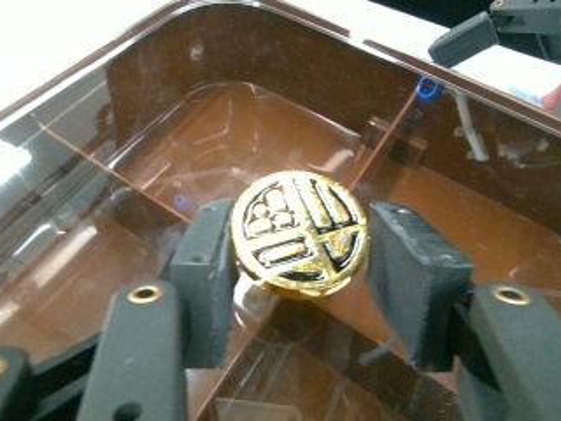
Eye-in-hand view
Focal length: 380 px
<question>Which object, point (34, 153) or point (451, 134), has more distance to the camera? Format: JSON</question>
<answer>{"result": "point (451, 134)"}</answer>
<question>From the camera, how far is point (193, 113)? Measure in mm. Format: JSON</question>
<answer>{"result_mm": 226}</answer>
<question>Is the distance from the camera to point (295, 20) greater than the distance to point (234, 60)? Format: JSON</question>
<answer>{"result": false}</answer>
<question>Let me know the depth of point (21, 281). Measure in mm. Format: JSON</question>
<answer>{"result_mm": 166}</answer>
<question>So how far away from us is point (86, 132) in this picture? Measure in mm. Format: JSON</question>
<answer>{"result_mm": 183}</answer>
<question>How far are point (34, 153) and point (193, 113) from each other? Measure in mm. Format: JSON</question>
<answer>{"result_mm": 91}</answer>
